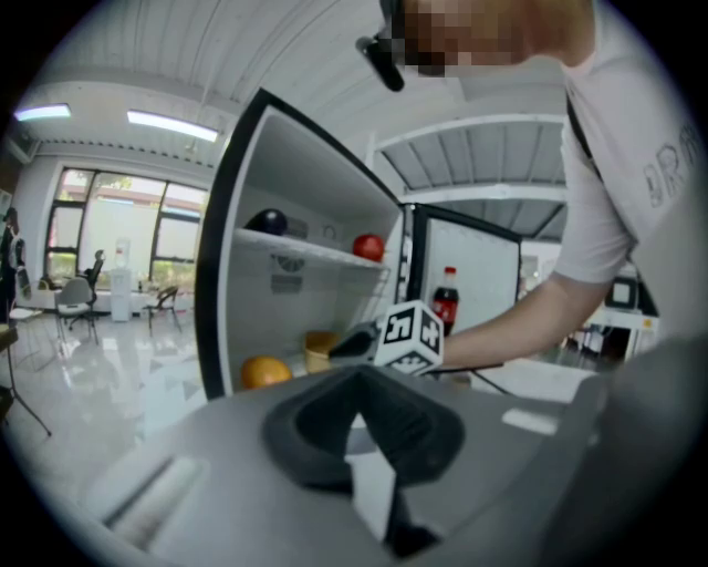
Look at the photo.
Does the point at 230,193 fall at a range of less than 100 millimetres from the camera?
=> No.
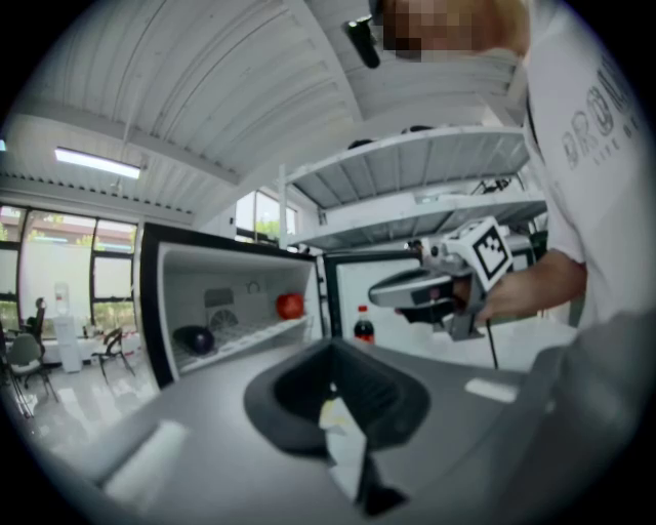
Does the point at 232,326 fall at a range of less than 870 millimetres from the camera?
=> Yes.
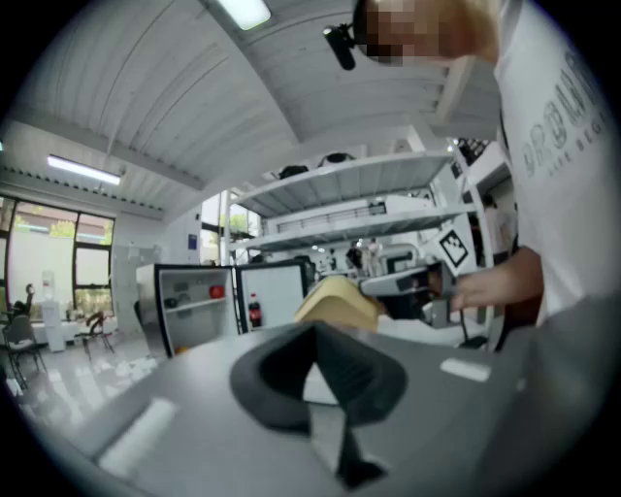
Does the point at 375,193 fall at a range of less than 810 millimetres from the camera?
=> No.
